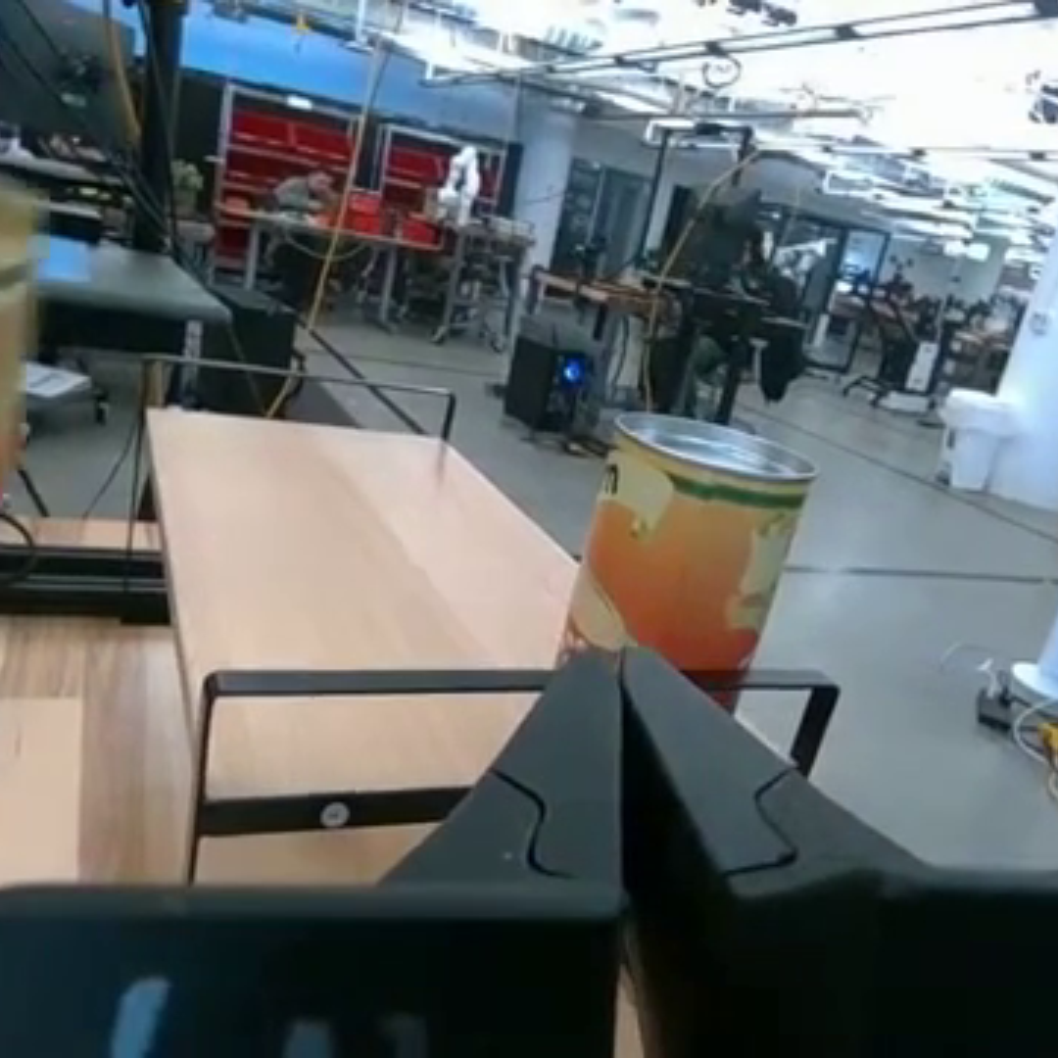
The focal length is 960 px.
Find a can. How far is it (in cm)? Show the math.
Position in the image: (703, 486)
Edges: (592, 528), (780, 575)
Span in the image = √((780 − 592)² + (575 − 528)²) = 194 px
Real span ≈ 6.2 cm
Distance from the camera = focal length × real span / span in the image = 960 × 6.2 / 194 = 30.7 cm
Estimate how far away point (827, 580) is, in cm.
392.5
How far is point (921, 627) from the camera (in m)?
3.623
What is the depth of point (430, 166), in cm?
517.3
